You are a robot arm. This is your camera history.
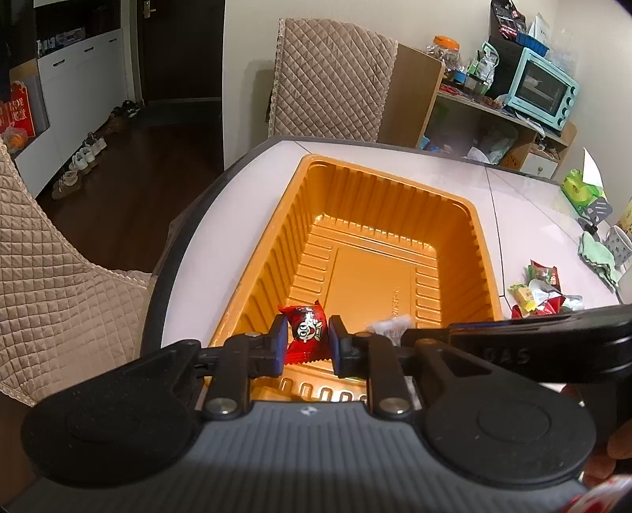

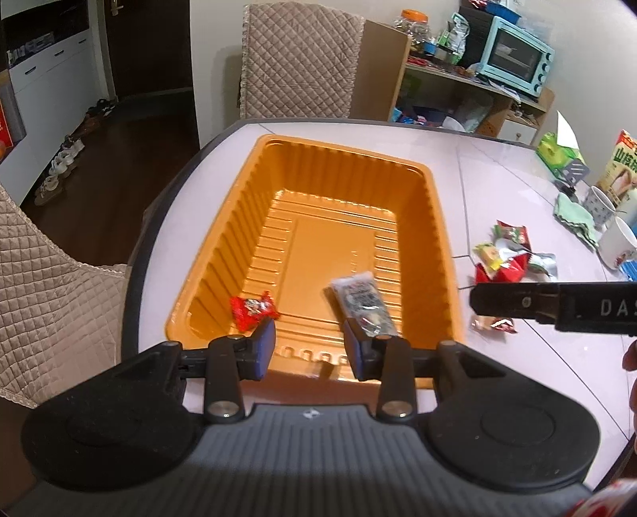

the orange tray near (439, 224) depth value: 27.9 cm
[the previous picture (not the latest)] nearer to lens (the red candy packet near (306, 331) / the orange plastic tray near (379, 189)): The red candy packet
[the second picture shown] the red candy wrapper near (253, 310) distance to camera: 25.0 cm
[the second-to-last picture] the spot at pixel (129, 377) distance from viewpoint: 6.4 cm
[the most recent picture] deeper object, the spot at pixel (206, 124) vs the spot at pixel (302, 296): The spot at pixel (206, 124)
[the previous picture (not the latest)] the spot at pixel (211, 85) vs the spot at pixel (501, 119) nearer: The spot at pixel (501, 119)
